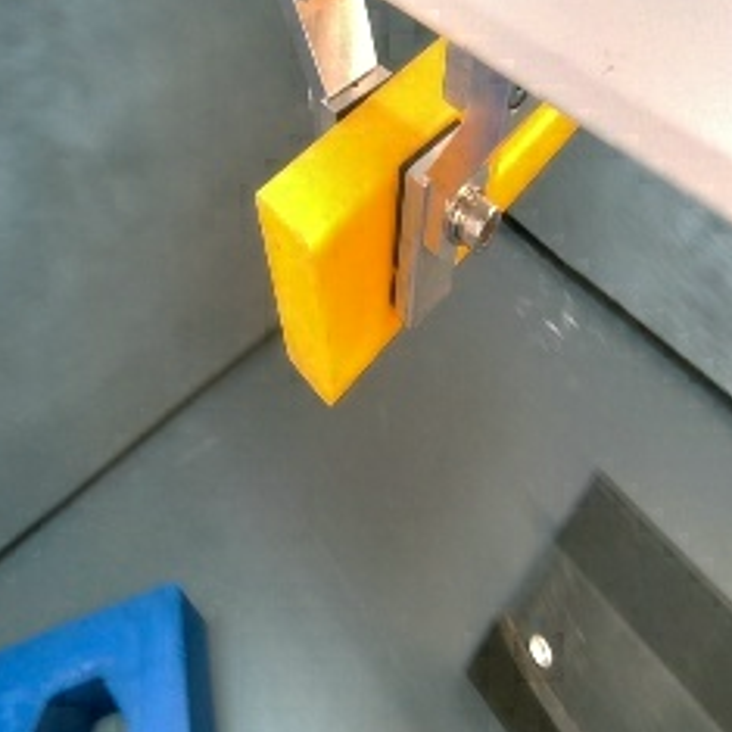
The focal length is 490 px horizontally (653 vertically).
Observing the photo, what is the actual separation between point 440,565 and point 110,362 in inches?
8.80

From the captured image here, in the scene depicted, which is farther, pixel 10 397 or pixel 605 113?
pixel 10 397

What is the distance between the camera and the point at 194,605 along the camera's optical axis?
274 millimetres

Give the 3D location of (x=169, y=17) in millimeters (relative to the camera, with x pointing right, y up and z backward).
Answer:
(-126, 168, -306)

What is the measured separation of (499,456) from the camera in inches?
12.48

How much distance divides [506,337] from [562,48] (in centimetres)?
30.4

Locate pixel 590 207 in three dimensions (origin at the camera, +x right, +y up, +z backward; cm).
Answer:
(17.1, 9.1, -37.4)

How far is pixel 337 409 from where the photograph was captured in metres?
0.332

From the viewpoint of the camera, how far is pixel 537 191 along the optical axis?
0.395 metres

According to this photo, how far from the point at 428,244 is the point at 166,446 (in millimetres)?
249

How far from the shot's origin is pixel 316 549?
0.289 metres

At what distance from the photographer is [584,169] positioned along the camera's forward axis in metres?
0.376

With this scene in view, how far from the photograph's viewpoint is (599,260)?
1.216ft

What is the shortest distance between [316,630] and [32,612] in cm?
16.2

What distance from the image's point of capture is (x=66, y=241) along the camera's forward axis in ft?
0.939

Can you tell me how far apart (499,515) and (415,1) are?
0.844 feet

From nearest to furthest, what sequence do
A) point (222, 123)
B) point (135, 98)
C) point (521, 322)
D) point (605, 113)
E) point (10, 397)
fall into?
point (605, 113) < point (10, 397) < point (135, 98) < point (222, 123) < point (521, 322)

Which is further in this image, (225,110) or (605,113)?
(225,110)

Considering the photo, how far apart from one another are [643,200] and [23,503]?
0.438m

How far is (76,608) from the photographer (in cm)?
27.2

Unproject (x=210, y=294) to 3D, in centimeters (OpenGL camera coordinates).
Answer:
(-10.6, 3.7, -33.0)

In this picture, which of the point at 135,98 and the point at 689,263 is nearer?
the point at 135,98

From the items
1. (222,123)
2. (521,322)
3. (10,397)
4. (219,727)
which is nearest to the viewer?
(219,727)
